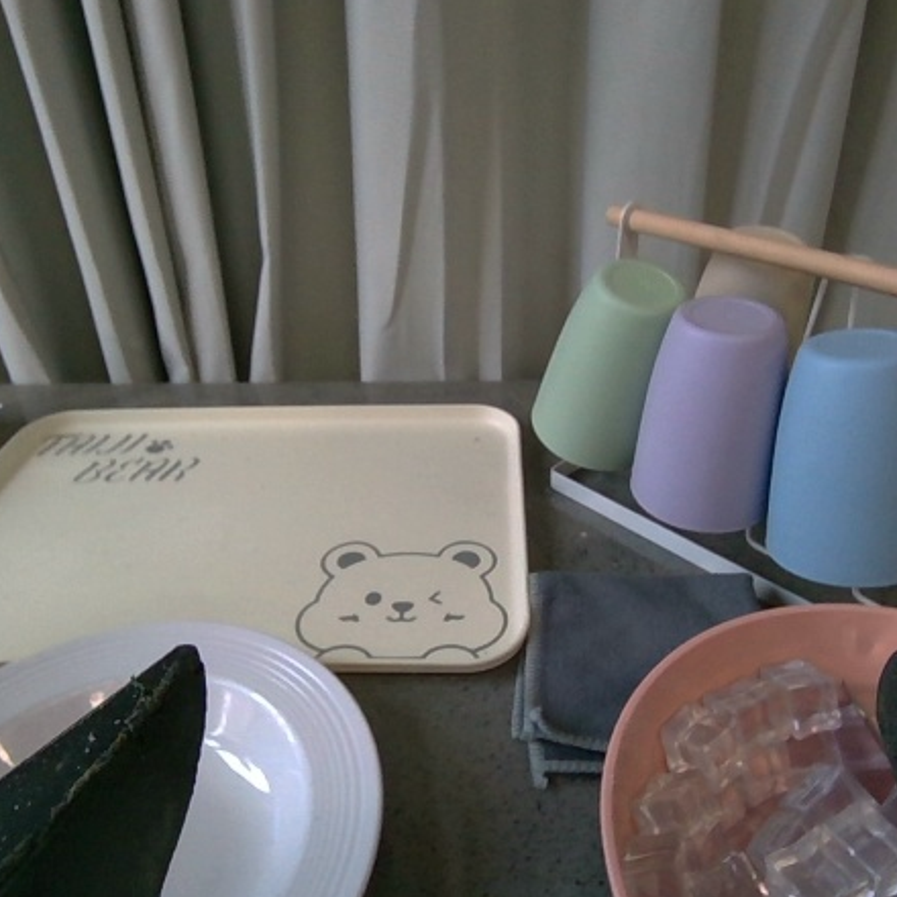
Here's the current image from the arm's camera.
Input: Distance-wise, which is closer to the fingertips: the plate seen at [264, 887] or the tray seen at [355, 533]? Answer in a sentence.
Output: Between the plate seen at [264, 887] and the tray seen at [355, 533], the end effector is closest to the plate.
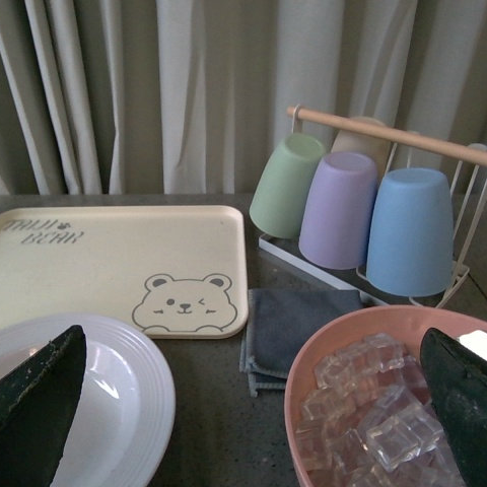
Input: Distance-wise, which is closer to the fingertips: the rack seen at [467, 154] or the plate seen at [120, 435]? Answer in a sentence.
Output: Between the rack seen at [467, 154] and the plate seen at [120, 435], the end effector is closest to the plate.
